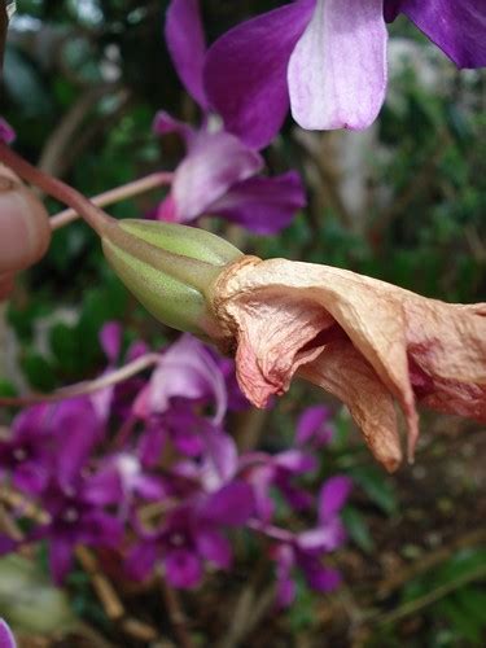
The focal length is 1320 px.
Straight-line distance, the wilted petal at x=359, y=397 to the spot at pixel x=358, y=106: 51 mm.
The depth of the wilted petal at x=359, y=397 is 217 mm.
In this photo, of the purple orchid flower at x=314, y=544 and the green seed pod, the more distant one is the purple orchid flower.
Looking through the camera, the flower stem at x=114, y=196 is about 283 mm away.
